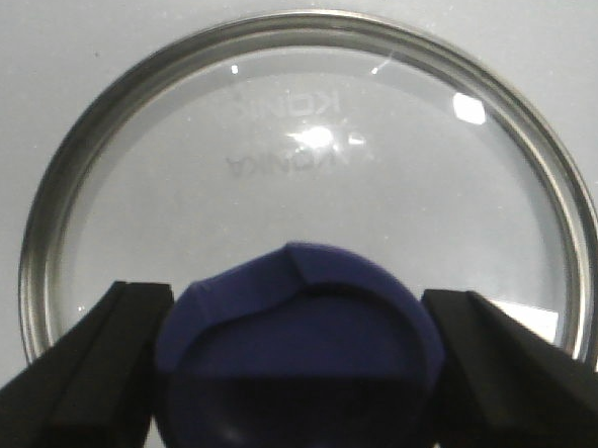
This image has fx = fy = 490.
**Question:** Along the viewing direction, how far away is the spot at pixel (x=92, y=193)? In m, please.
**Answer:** I'd say 0.160 m.

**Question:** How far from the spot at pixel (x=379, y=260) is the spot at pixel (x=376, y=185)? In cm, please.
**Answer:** About 2.4 cm, straight-line.

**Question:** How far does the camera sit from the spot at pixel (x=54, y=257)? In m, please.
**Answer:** Its depth is about 0.161 m.

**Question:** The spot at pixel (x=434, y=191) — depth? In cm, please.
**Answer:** Estimated at 15.3 cm.

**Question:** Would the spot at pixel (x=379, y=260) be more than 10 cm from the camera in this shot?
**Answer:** yes

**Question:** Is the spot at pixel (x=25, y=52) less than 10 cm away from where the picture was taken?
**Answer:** no

